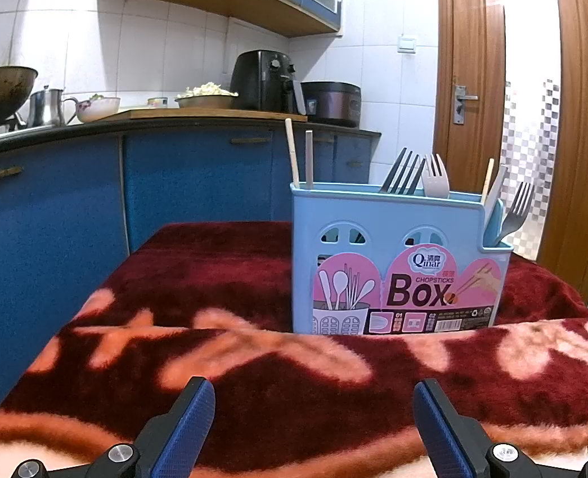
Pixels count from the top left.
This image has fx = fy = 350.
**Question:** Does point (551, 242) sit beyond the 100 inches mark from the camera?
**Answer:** no

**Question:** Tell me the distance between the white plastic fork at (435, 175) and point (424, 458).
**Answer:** Approximately 9.4 inches.

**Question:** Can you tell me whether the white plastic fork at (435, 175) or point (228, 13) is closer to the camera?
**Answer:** That's the white plastic fork at (435, 175).

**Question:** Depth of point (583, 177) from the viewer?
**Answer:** 42.4 inches or so.

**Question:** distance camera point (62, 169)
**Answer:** It's 19.3 inches away.

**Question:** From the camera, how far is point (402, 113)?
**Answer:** 58.4 inches.

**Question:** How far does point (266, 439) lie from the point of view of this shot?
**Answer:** That's 6.2 inches.

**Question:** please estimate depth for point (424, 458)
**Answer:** About 5.6 inches.

